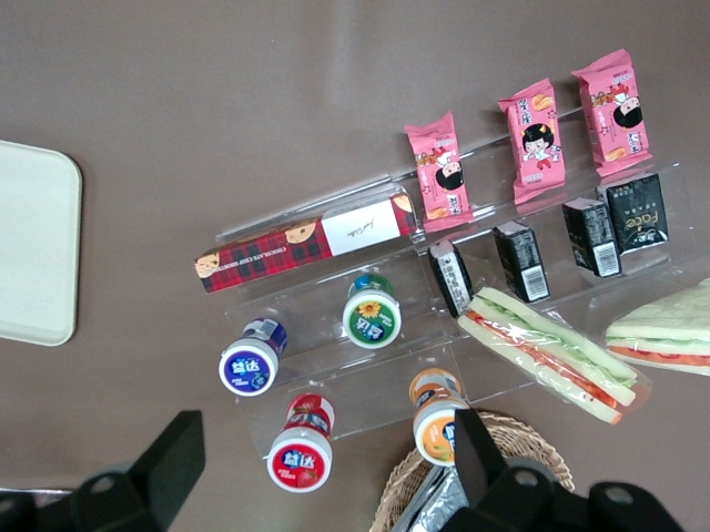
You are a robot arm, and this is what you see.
[request] If the photo is revealed on screen with an upward wipe, which of the sandwich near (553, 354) or the cookie packet near (530, 108) shows up first?
[reply] the sandwich
[request] Reading the photo right to left like a line of Arabic text, do you come to the sandwich after or before the photo's centre?
[reply] before
[request] To set a sponge in the opposite half of the image from the sandwich, should the robot put it in the right or left half?
[reply] left
